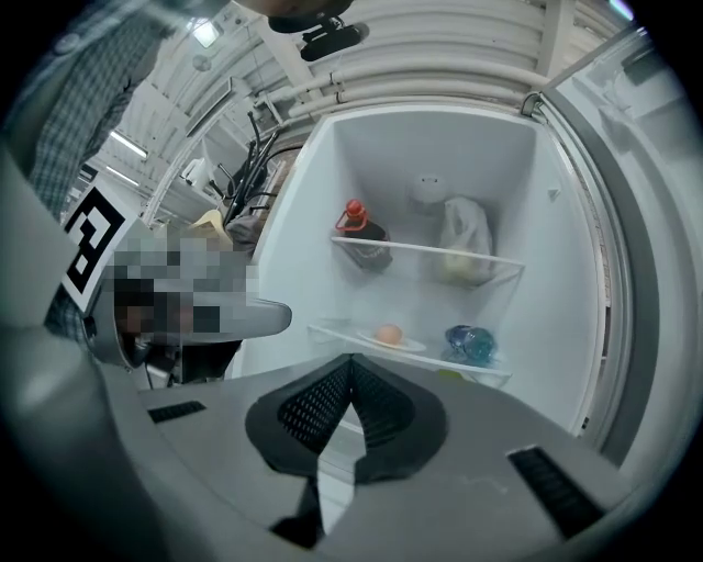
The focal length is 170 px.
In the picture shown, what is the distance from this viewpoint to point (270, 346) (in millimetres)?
247

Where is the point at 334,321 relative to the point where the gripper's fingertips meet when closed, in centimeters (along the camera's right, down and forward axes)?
(-4.5, 7.1, 35.1)

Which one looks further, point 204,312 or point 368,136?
point 368,136

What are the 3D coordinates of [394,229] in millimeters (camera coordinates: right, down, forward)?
(154, -172, 586)

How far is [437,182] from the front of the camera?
0.355 metres

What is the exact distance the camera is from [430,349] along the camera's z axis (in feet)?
1.572

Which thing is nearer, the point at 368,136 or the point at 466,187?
the point at 368,136

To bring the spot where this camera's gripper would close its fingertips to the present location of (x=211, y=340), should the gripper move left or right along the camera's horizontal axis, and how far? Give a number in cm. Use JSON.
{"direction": "left", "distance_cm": 8.0}

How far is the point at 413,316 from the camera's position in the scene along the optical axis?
1.714 feet

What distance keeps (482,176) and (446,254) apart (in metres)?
0.225

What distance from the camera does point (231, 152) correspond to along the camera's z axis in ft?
2.693

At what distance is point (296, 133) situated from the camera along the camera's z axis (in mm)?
1344

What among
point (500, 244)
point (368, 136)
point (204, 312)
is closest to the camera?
point (204, 312)

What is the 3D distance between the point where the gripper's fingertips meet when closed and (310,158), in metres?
0.315

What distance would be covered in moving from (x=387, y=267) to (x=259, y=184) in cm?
64.9

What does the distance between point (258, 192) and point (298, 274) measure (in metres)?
0.560

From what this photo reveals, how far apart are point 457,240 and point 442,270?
0.313ft

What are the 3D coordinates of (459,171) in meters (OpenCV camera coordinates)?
(0.245, -0.241, 0.305)

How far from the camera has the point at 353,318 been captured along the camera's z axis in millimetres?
586

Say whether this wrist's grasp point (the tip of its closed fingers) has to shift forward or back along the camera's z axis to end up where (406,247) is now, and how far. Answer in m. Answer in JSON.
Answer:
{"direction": "forward", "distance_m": 0.203}

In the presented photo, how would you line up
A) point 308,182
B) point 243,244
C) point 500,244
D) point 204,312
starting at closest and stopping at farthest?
1. point 204,312
2. point 308,182
3. point 500,244
4. point 243,244

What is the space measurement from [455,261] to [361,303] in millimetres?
338

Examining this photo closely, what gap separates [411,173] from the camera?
36.1cm

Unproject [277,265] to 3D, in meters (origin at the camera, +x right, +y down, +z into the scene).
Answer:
(-0.115, -0.018, 0.240)

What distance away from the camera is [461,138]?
0.764 feet

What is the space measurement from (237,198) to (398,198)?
57.2 centimetres

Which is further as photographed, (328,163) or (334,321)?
(334,321)
